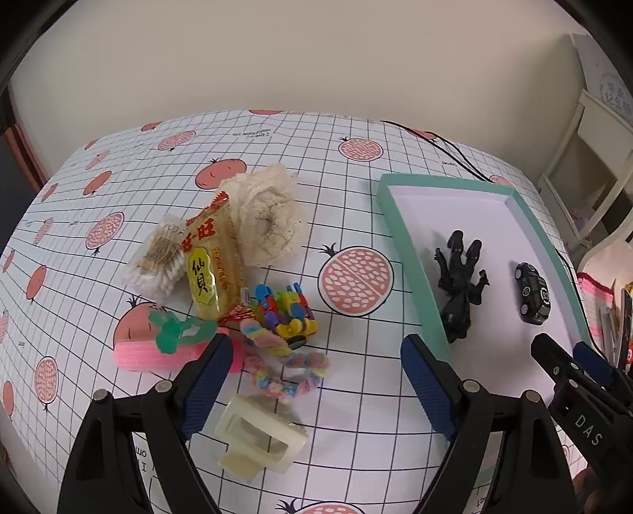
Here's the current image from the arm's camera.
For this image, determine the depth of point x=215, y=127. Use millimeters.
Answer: 353 mm.
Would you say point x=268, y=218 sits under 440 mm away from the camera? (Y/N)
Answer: Y.
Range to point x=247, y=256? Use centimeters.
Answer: 18.2 cm.
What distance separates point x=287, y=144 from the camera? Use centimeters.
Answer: 31.2 cm.
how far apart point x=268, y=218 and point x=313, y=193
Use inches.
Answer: 3.1 in.
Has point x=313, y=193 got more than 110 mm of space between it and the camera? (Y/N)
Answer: Y.
